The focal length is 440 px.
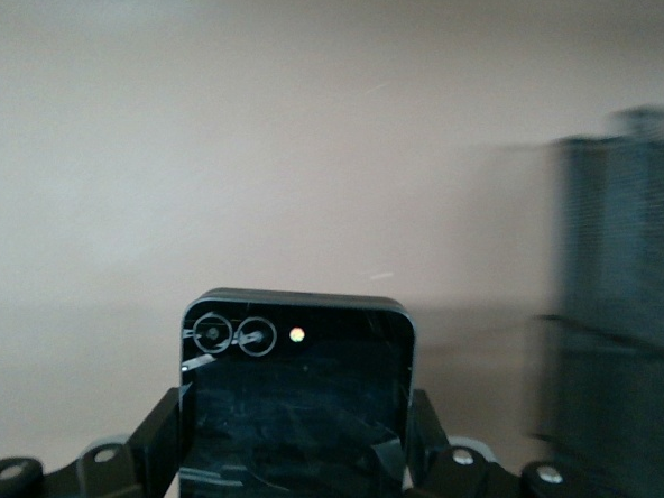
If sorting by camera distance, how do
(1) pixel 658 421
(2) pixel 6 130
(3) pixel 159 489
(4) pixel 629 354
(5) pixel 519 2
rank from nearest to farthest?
(3) pixel 159 489 → (1) pixel 658 421 → (4) pixel 629 354 → (2) pixel 6 130 → (5) pixel 519 2

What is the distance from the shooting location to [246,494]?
13.4 cm

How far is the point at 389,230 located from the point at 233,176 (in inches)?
4.64

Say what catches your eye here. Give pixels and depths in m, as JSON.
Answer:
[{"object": "small black flip phone", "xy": [294, 415], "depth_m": 0.133}]

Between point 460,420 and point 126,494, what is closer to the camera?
point 126,494

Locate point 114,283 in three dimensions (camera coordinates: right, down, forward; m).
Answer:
(-0.153, 0.024, 0.303)

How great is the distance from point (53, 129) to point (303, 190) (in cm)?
18.1

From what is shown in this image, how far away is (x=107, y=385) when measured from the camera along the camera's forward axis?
302mm

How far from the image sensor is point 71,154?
0.302 meters

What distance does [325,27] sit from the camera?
1.027ft

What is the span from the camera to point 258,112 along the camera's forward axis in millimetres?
310

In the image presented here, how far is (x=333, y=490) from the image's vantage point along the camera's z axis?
134 mm

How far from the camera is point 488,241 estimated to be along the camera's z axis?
31.8 cm

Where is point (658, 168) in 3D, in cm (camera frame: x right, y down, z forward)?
(19.5, -4.8, 25.7)

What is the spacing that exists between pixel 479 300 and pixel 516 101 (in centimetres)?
14.9

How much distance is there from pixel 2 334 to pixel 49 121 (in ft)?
0.502

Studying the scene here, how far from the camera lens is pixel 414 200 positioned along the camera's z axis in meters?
0.315

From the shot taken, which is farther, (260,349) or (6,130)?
(6,130)
